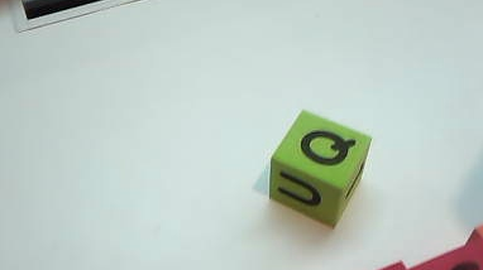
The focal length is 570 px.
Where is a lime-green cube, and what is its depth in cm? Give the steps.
Position in the image: (320, 158)
Opposite edges: (295, 210), (336, 124)
Span in pixels = √((336 - 295)² + (210 - 124)²) = 95 px
True span ≈ 6.7 cm
Depth = focal length × true span / span in pixels = 570 × 6.7 / 95 = 40.2 cm
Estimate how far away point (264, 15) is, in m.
0.56
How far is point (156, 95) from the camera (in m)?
0.50
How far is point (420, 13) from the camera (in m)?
0.55
